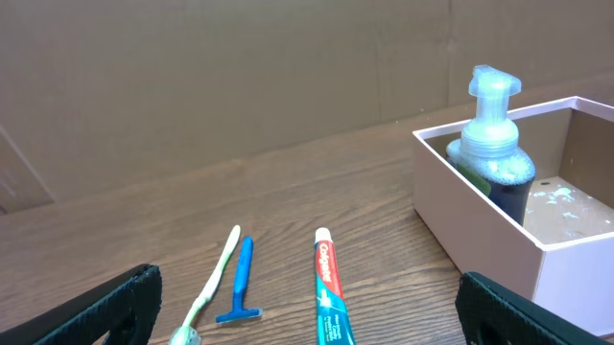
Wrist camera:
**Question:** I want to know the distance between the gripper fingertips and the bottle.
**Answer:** 221 mm

